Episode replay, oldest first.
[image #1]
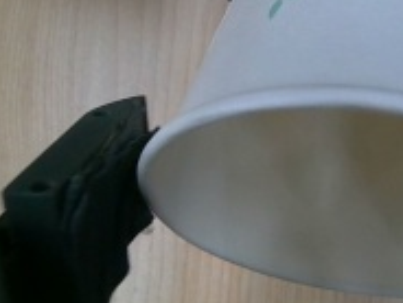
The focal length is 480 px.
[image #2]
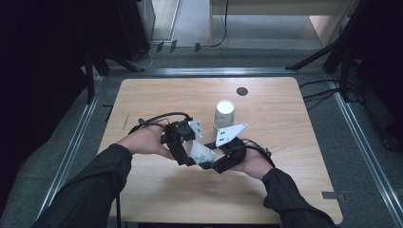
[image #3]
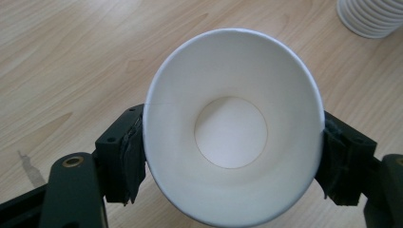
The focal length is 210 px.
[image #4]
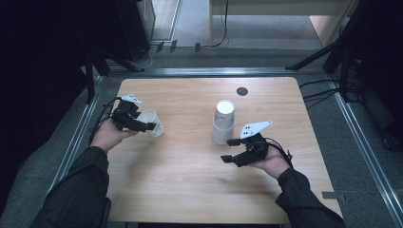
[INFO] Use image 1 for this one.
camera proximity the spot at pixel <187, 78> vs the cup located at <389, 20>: cup located at <389, 20>
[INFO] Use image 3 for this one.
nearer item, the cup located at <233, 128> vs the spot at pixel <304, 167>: spot at pixel <304, 167>
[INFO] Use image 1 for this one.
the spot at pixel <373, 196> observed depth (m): 0.095
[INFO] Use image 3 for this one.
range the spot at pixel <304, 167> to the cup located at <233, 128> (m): 0.052
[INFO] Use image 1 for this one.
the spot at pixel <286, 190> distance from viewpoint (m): 0.097
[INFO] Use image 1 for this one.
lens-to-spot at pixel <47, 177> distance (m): 0.071
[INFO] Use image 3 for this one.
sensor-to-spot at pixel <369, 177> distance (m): 0.069
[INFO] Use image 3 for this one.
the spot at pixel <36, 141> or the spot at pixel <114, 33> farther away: spot at pixel <114, 33>
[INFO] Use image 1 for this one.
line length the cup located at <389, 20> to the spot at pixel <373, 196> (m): 0.049
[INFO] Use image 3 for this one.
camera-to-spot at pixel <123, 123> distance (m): 0.080
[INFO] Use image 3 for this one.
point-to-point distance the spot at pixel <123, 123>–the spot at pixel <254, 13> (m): 0.220
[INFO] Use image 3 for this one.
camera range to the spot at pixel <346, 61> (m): 0.228
